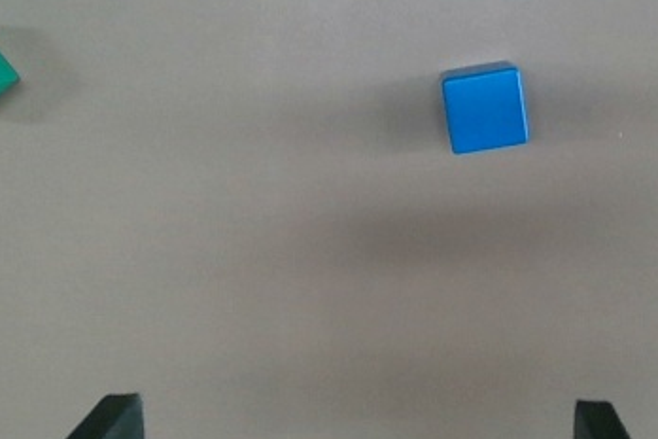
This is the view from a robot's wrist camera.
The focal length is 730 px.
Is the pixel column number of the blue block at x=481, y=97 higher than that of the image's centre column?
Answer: Yes
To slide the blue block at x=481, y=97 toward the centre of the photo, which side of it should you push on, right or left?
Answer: Right
